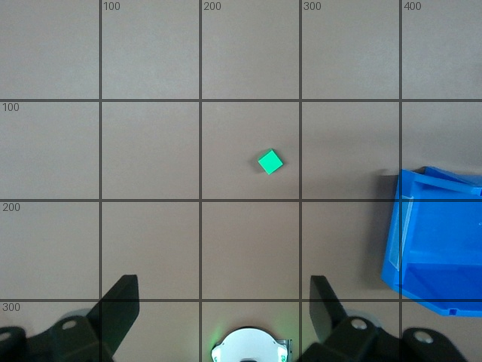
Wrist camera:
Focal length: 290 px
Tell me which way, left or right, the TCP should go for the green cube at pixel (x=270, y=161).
right
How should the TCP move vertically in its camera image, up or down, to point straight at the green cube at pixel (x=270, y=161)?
up
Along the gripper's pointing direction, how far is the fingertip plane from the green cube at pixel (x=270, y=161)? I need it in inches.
16 inches
